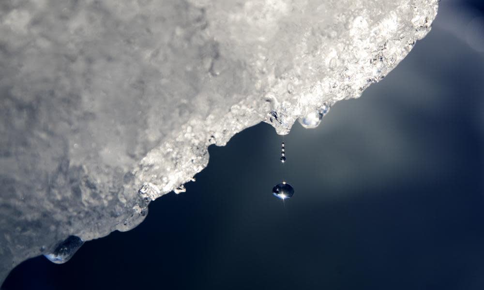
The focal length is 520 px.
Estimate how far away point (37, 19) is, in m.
0.101
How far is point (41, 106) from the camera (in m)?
0.105
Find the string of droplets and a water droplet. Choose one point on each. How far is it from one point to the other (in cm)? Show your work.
String of droplets: at (284, 186), depth ≈ 13.6 cm
Water droplet: at (65, 250), depth ≈ 11.6 cm
Difference across the image ≈ 5.2 cm
Depth difference = 13.6 − 11.6 = 2.0 cm
Total distance = √(difference across the image² + depth difference²) = √(5.2² + 2.0²) = 5.6 cm
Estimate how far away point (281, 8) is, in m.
0.111
